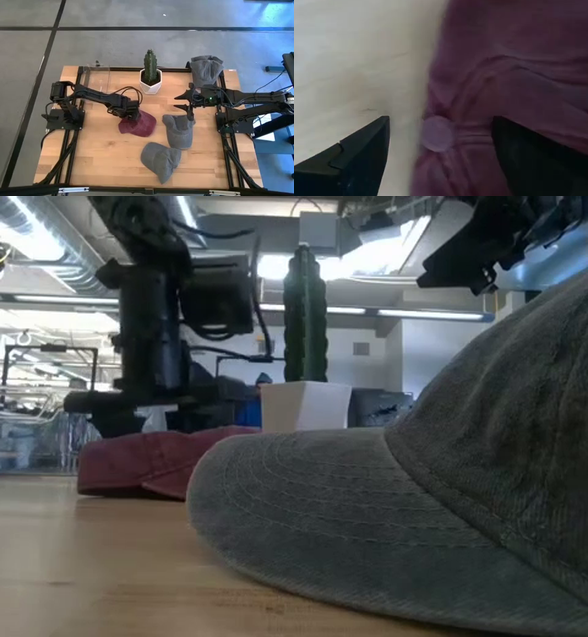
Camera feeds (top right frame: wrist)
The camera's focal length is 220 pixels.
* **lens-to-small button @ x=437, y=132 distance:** 10 cm
